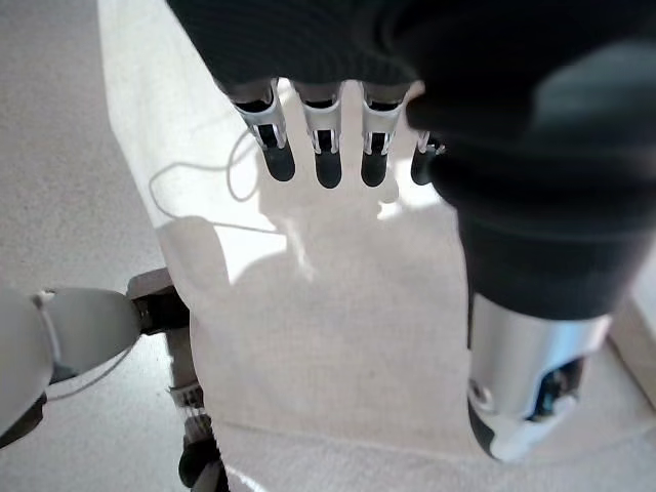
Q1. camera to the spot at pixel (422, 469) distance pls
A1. 0.243m.

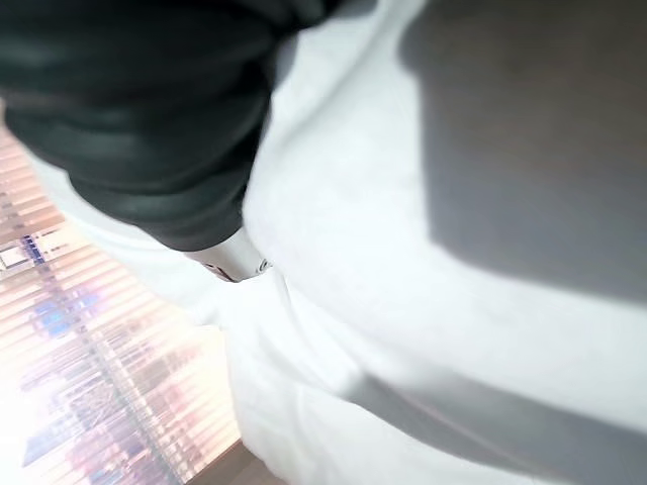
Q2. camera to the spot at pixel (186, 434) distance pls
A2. 0.931m.

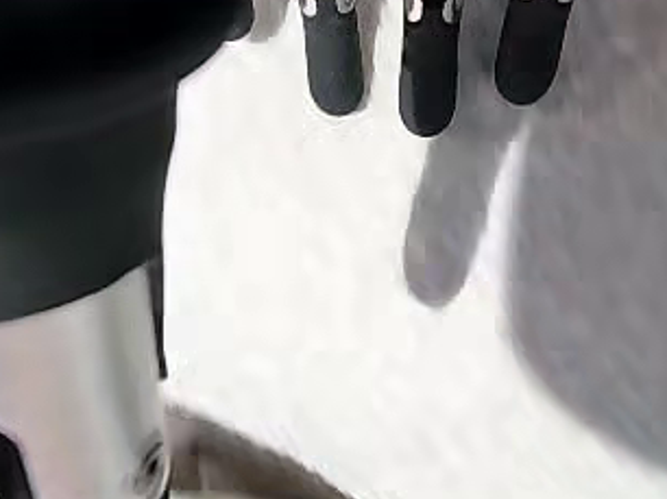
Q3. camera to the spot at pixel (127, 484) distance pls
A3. 0.079m.

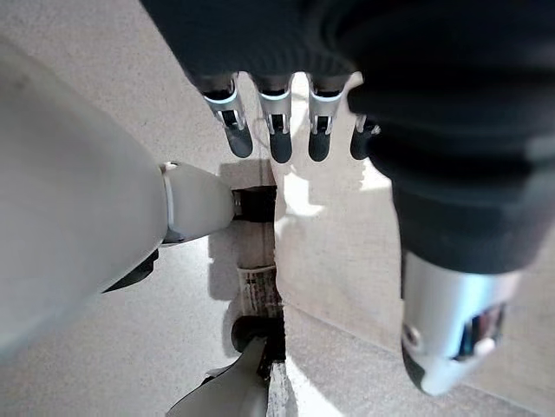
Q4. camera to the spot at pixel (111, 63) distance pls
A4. 0.577m.

